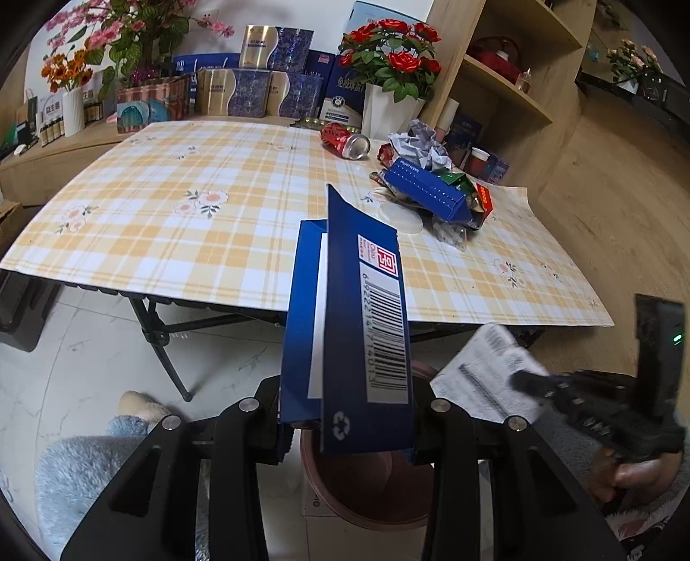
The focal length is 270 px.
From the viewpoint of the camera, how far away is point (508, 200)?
69.9cm

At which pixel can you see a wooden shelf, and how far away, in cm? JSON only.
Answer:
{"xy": [509, 86], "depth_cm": 48.6}

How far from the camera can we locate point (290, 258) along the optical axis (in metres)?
0.248

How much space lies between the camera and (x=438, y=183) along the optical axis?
12.10 inches

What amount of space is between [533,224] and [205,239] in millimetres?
833

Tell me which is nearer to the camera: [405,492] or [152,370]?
[405,492]

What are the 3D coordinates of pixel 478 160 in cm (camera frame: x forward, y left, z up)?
(73.1, -44.9, 42.2)

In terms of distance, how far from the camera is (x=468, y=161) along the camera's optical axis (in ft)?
2.480

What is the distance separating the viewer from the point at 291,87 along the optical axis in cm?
66.4

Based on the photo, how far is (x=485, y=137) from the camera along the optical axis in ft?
2.935

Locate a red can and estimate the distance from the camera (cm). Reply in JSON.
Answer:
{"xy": [345, 140], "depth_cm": 43.8}

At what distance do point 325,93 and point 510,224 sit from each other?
718 millimetres

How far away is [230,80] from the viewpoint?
1.886 feet

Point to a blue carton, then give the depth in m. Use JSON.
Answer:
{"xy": [427, 192], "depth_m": 0.317}

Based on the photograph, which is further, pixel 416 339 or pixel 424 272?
pixel 416 339

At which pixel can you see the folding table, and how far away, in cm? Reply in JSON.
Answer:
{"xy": [173, 225], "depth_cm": 23.5}

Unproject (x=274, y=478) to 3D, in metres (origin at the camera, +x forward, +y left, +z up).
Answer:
(0.479, 0.156, -0.439)

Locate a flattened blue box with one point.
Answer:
[358, 302]

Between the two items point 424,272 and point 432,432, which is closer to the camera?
point 432,432

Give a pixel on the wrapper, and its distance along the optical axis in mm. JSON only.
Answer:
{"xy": [483, 371], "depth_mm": 207}

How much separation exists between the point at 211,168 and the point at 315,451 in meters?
0.414

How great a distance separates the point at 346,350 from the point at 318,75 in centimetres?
94.9

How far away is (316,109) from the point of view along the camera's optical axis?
764 millimetres
